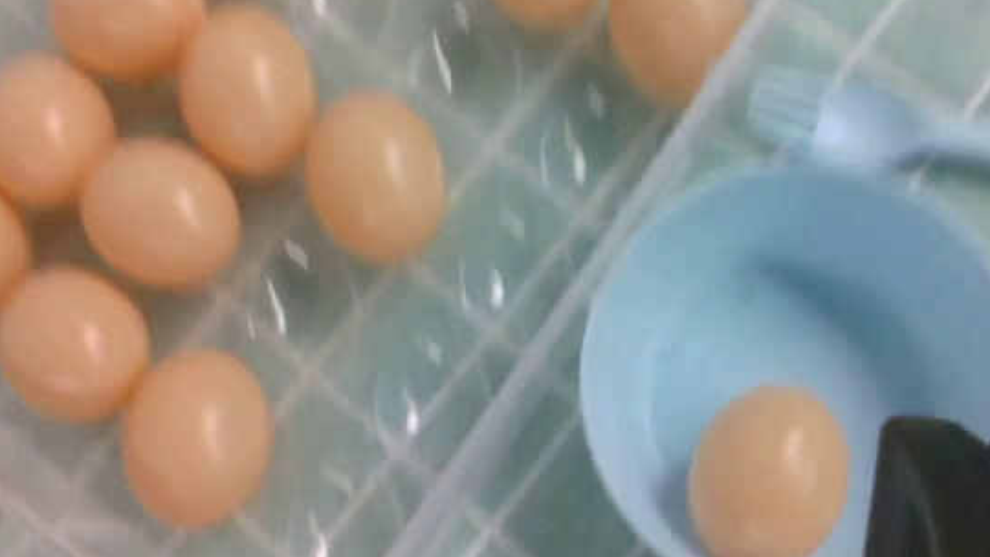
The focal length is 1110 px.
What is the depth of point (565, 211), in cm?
38.3
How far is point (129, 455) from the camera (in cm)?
33.7
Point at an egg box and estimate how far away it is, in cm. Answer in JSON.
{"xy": [448, 420], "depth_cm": 36.8}
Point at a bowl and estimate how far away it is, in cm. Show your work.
Pixel: (802, 237)
Endpoints: (649, 546), (930, 198)
Size in the image = √((930 − 649)² + (546 − 198)²) = 447 px
Real size ≈ 12.6 cm
Distance = focal length × real size / size in the image = 1110 × 12.6 / 447 = 31.3 cm
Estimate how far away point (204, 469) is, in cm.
33.3
